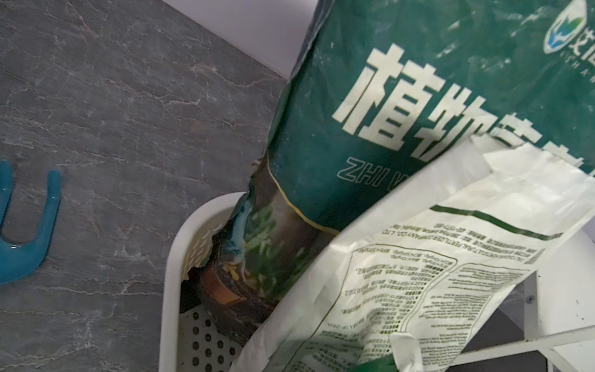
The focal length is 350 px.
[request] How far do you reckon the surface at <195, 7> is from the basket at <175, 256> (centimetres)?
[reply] Roughly 36.3 cm in a straight line.
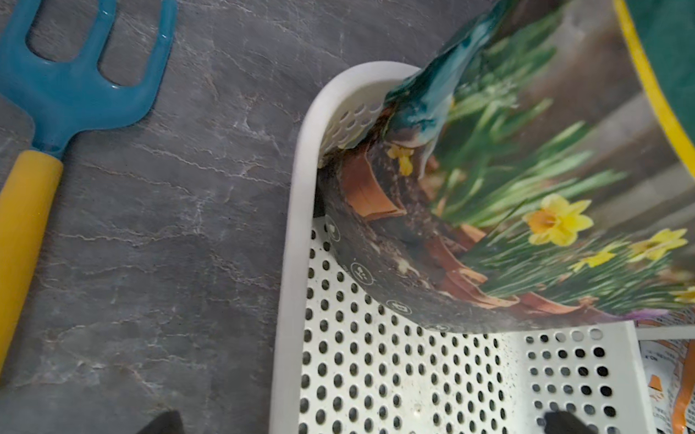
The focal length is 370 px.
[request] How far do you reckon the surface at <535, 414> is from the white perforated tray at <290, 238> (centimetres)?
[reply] Roughly 24.6 cm in a straight line.
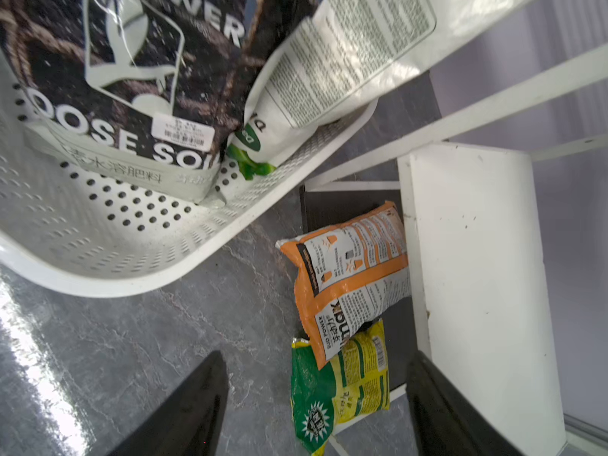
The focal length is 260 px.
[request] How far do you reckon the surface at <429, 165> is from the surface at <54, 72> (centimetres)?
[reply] Roughly 24.9 cm in a straight line.
